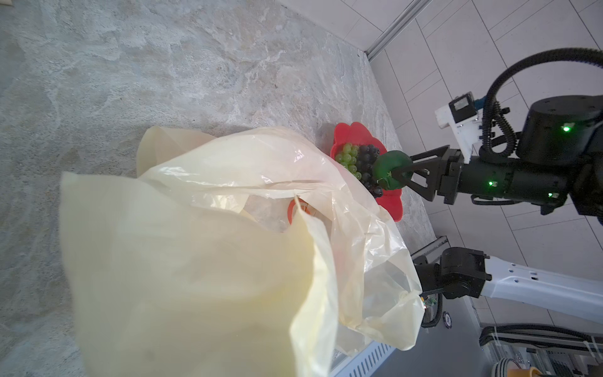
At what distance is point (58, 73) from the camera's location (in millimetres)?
247

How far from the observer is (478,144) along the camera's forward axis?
326 mm

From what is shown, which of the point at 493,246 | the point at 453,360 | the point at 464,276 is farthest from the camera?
the point at 493,246

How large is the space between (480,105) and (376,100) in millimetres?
479

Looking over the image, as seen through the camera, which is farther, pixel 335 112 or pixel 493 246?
pixel 493 246

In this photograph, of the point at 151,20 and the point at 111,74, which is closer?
the point at 111,74

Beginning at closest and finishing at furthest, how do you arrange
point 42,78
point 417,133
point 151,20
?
1. point 42,78
2. point 151,20
3. point 417,133

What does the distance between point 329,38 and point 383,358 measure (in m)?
0.819

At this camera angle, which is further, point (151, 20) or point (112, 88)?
point (151, 20)

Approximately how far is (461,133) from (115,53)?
511 millimetres

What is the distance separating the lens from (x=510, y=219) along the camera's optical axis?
0.612m

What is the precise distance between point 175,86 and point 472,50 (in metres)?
0.844

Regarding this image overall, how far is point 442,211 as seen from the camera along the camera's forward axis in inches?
29.22

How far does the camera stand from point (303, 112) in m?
0.483

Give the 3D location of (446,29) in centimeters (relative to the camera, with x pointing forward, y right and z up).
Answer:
(69.5, 50.7, 52.2)

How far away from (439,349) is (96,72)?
2.681 ft

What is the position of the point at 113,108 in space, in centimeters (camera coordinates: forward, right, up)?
(26.8, -22.8, 10.7)

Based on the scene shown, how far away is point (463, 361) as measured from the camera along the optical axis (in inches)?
21.68

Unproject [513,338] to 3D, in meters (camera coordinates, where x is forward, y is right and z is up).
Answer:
(0.597, 0.629, -0.373)

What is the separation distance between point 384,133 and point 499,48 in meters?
0.361

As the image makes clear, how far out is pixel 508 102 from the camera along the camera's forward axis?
595mm

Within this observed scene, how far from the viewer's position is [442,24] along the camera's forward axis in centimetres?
70.3

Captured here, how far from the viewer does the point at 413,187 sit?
1.263 ft
